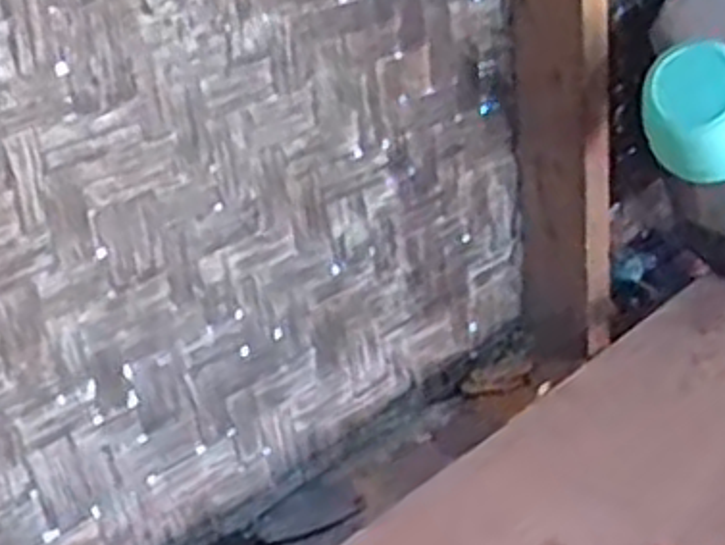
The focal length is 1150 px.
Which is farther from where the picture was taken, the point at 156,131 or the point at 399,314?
the point at 399,314

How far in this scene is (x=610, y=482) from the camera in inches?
38.15

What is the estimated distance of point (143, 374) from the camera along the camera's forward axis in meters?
0.990

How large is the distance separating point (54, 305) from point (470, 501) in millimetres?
371

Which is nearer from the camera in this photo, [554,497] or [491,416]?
[554,497]

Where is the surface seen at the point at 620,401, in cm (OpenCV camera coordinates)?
(23.4, 11.7, 102.6)

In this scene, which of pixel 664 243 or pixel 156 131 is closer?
pixel 156 131

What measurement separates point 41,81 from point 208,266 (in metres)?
0.227

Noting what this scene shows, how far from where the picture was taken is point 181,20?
3.001 feet

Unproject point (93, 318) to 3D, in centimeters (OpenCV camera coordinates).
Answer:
(-21.2, 3.6, 94.1)

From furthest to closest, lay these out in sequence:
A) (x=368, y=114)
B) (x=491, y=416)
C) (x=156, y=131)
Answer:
1. (x=491, y=416)
2. (x=368, y=114)
3. (x=156, y=131)

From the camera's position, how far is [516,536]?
937mm

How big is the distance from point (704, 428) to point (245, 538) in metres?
0.421

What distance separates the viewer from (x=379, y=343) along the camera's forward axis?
3.878 ft

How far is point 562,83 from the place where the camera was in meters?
1.153

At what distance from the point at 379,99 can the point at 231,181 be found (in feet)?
0.587

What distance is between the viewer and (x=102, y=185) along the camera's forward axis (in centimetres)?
91.2

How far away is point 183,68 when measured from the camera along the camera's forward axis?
93.0 centimetres

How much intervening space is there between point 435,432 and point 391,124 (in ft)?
1.068

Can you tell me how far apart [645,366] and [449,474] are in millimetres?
213

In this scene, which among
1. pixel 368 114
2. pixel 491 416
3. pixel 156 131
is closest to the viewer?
pixel 156 131

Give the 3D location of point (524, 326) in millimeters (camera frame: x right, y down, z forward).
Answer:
(189, 63, 1327)

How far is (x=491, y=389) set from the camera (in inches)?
48.64
